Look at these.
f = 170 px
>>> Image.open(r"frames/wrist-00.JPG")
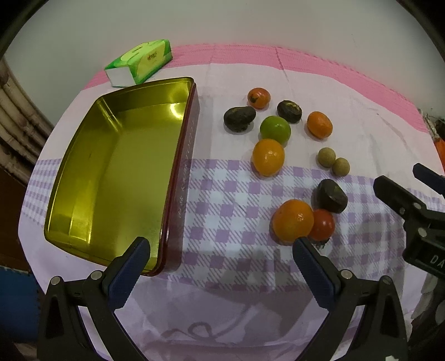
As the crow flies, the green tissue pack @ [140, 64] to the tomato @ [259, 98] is 24.7 cm.
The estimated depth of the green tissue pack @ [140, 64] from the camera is 24.6 cm.
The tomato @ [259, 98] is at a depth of 20.9 cm.
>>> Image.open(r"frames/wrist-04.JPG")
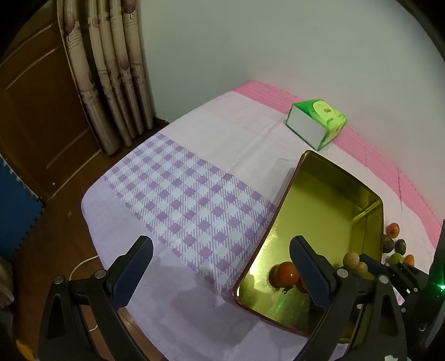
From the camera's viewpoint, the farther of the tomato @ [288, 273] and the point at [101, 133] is the point at [101, 133].
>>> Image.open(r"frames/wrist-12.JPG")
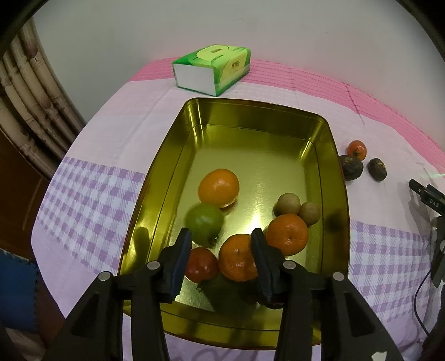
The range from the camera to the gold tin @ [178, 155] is 19.3 cm.
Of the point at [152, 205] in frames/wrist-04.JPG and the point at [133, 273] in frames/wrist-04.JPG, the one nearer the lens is the point at [133, 273] in frames/wrist-04.JPG.
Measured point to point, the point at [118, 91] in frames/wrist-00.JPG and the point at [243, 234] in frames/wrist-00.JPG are 27.0 cm apart.
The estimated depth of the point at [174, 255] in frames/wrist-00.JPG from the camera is 13.3 cm.
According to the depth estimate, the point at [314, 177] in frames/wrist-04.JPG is 26.4 cm from the camera.
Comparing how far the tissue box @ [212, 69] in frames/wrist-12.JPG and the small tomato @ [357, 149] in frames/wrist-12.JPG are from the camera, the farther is the tissue box.
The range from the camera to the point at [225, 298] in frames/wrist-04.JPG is 16.4 cm.
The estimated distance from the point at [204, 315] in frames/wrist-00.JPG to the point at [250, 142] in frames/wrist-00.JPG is 20.2 cm.
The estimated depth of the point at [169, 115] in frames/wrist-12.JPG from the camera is 24.7 cm.
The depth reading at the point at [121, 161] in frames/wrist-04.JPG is 25.9 cm.
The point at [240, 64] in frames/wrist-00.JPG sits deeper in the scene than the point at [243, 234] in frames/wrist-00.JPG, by 12.6 cm.
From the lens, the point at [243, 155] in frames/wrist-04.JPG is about 28.2 cm away.
